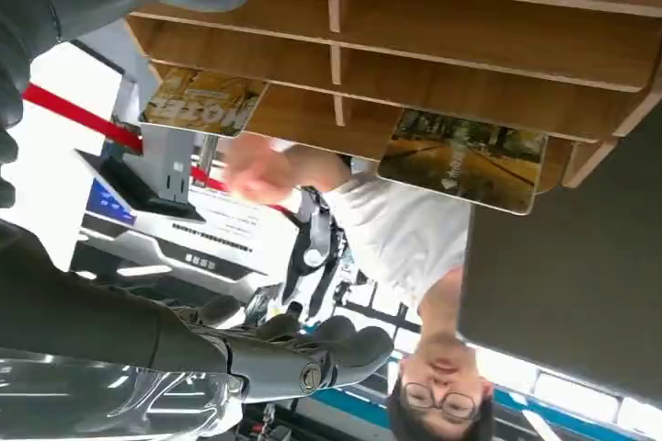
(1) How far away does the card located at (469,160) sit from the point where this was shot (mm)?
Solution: 147
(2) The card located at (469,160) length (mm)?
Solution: 54
